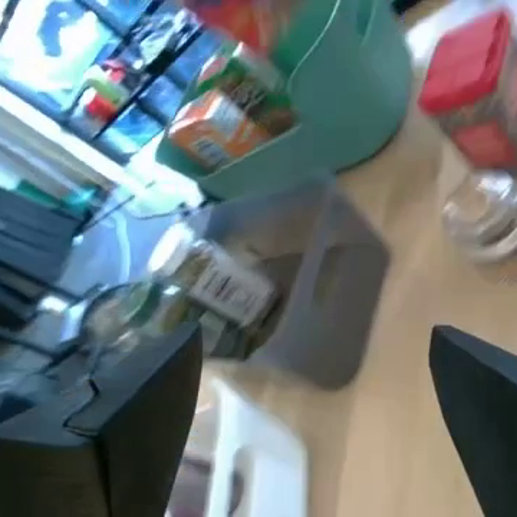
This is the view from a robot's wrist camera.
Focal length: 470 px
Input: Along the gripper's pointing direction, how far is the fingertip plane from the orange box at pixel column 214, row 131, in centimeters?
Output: About 39.2 cm.
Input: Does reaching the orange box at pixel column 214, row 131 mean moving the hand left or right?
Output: Left.
